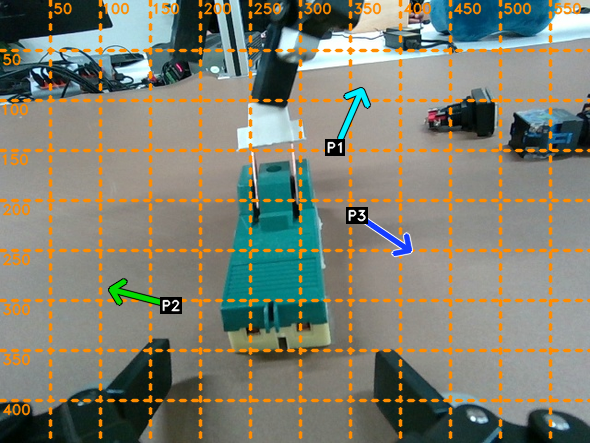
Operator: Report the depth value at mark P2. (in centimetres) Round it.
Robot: 20 cm
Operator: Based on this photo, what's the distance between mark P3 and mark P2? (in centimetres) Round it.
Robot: 17 cm
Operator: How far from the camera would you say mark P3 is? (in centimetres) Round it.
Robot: 21 cm
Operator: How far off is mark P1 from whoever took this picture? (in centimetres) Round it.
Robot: 52 cm
